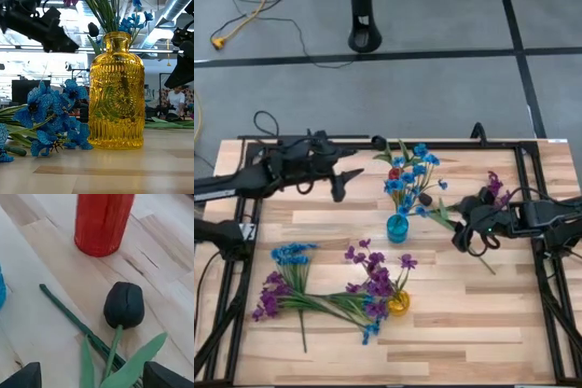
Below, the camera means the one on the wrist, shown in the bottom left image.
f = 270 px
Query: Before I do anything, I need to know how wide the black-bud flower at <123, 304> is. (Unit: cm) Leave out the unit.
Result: 3.3
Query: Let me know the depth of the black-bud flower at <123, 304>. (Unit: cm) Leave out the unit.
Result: 22.2
